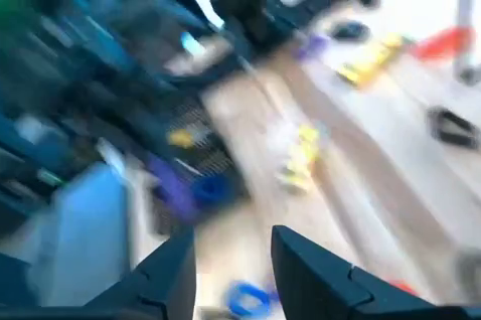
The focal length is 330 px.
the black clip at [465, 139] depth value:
13.8 in.
